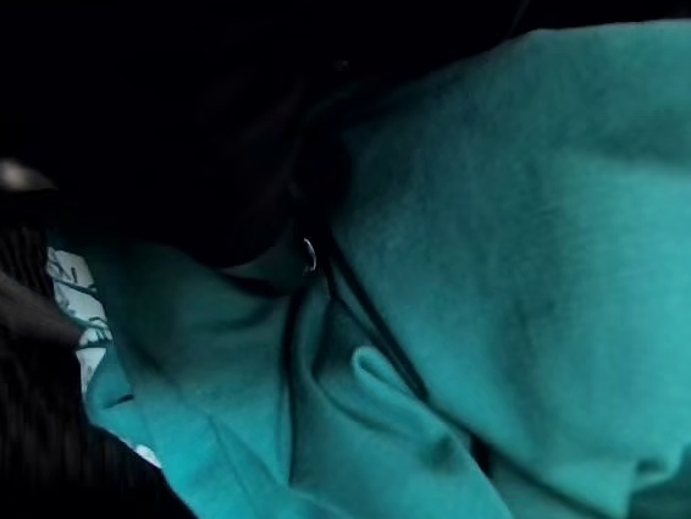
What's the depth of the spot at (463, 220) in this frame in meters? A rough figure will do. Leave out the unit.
0.07
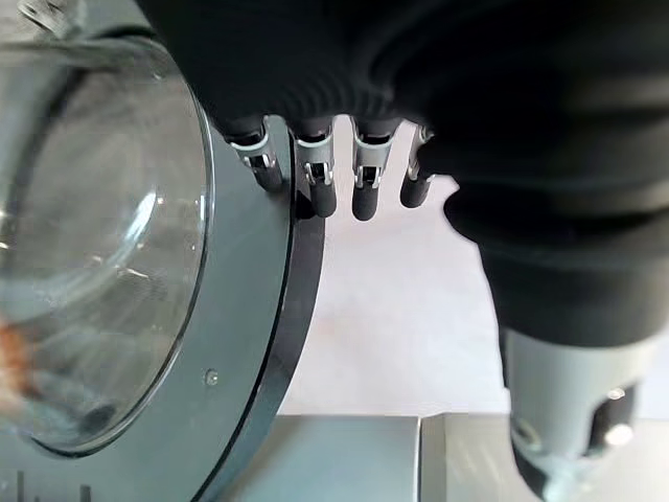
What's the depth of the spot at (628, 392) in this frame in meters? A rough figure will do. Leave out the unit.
0.08
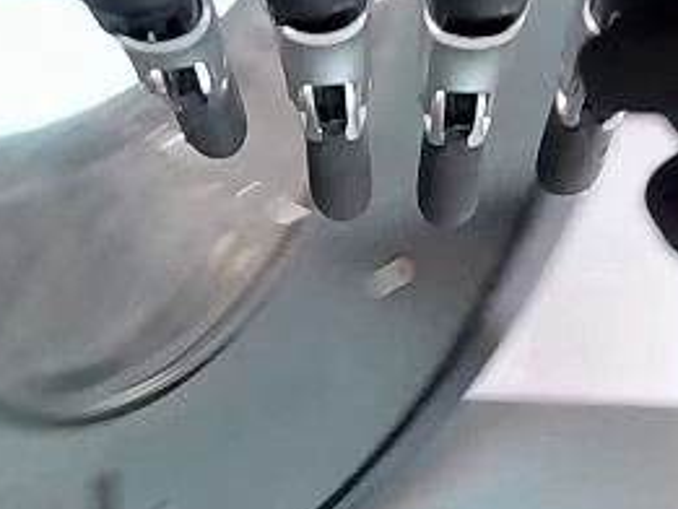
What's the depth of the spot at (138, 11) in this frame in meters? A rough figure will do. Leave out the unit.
0.12
